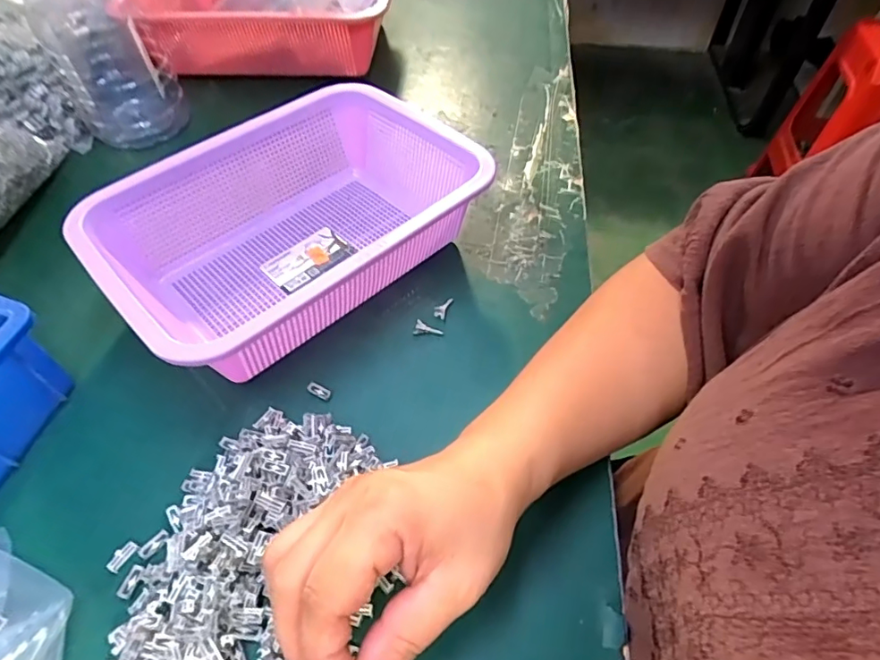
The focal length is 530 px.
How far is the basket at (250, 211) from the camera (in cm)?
40.2
